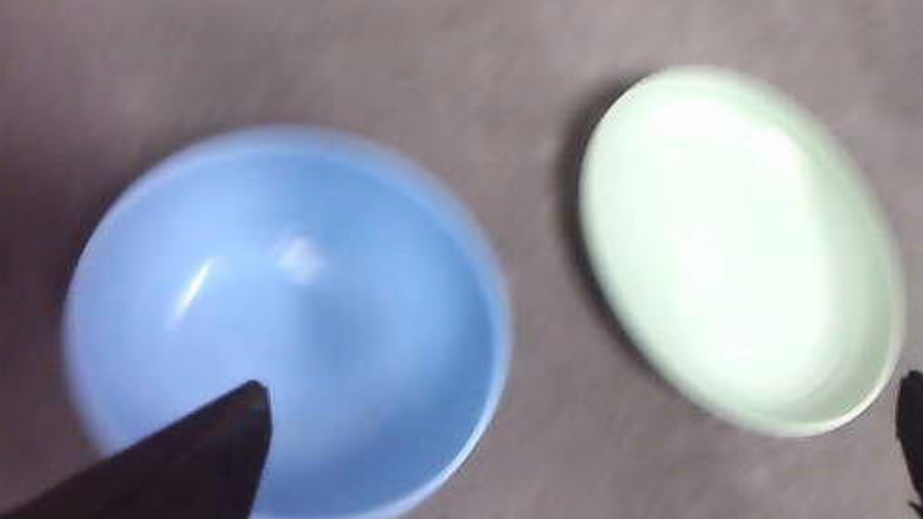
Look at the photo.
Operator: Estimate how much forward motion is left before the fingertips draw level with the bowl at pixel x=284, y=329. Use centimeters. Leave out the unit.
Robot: 18.6
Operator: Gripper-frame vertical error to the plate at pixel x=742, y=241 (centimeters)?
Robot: 11.2 down
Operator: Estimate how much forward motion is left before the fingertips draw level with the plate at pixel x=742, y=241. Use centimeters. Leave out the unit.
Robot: 31.6
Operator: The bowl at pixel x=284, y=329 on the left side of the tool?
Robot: Yes.
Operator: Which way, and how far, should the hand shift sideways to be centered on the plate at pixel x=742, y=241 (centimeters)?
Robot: 8.3 to the right
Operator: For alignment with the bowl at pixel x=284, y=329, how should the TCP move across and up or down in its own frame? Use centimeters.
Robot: 11.8 to the left and 9.3 down
